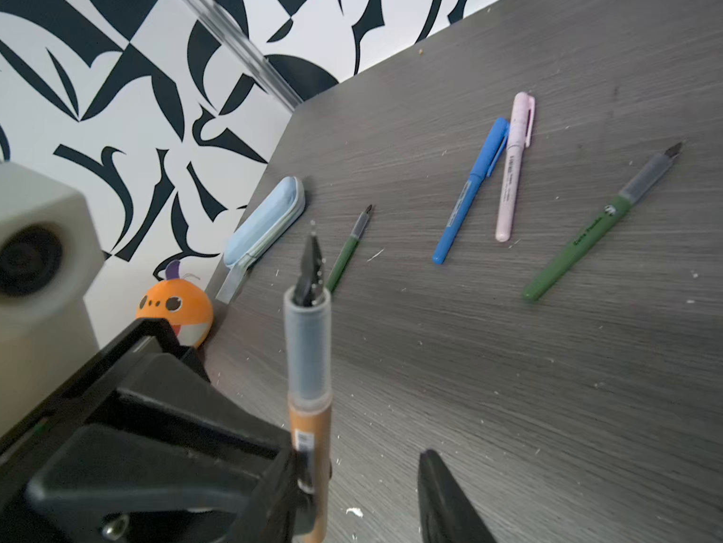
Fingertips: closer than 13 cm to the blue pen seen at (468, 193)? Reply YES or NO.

NO

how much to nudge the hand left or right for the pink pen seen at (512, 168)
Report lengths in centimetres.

12 cm right

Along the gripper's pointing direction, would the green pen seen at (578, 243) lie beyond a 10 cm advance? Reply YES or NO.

YES

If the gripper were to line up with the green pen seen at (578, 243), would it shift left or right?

right

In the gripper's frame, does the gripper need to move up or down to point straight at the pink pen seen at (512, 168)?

up

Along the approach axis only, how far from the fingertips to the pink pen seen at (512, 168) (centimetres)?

21 cm

